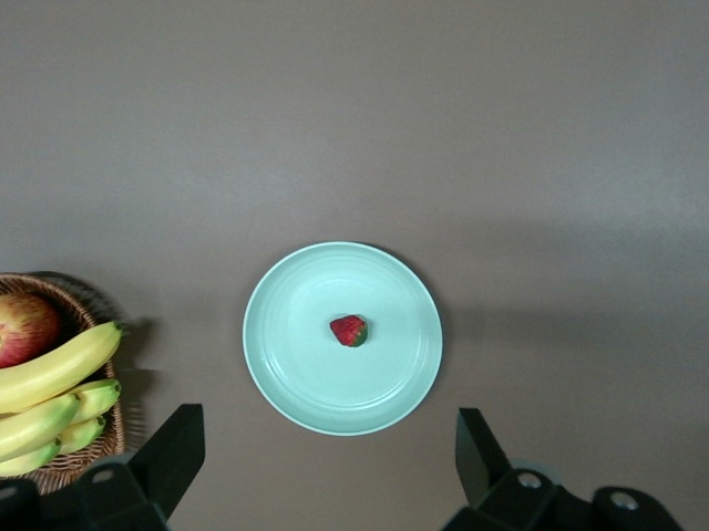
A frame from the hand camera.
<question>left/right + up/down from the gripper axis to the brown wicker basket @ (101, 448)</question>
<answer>left: 28.1 cm, down: 16.7 cm</answer>
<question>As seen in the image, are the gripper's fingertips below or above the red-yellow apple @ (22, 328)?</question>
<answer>below</answer>
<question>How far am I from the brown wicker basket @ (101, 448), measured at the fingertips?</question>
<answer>44.5 cm</answer>
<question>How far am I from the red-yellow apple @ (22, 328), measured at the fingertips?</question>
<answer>39.9 cm</answer>
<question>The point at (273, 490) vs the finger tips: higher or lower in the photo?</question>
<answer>lower</answer>
